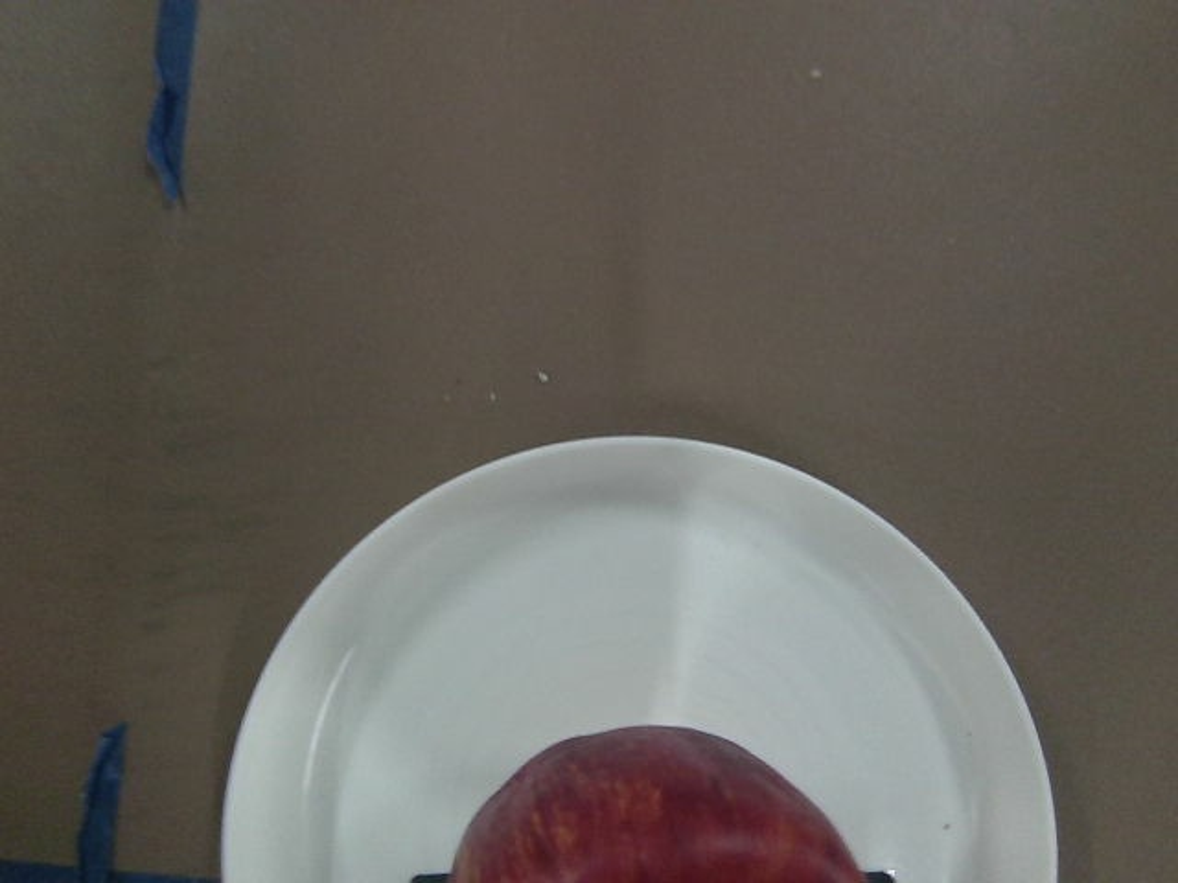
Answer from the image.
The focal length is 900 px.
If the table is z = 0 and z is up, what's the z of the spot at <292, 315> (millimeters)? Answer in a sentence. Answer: It's 0 mm up.
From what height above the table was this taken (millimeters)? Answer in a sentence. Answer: The camera is at 248 mm.
